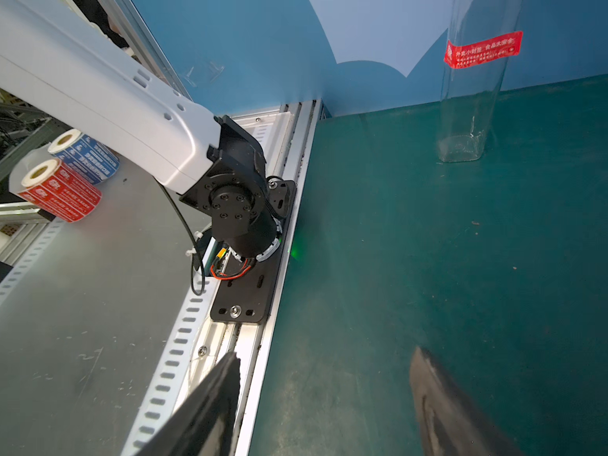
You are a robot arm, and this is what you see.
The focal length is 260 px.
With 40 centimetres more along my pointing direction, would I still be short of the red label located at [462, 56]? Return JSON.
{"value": false}
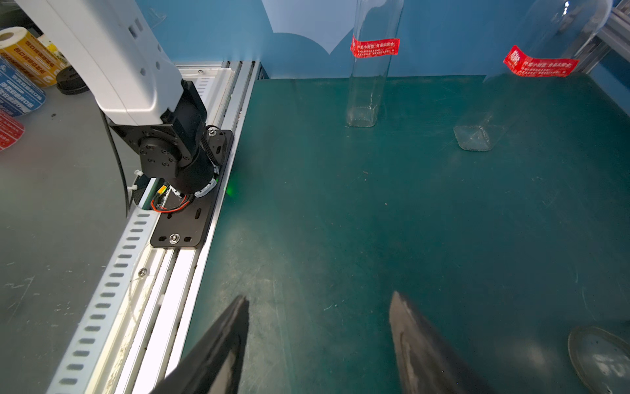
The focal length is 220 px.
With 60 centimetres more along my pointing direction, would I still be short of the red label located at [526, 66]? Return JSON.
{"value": false}
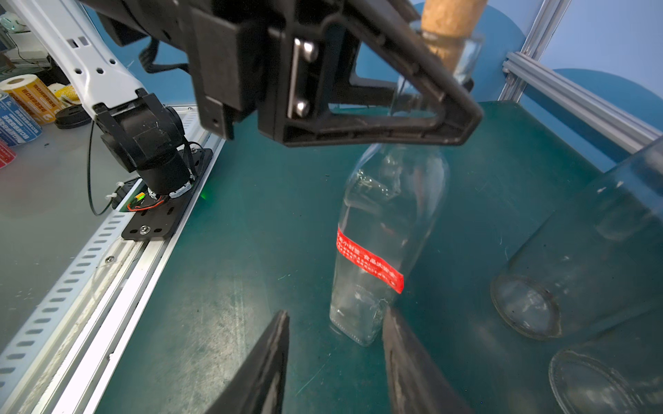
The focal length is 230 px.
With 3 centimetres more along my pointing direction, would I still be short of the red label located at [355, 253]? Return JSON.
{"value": true}
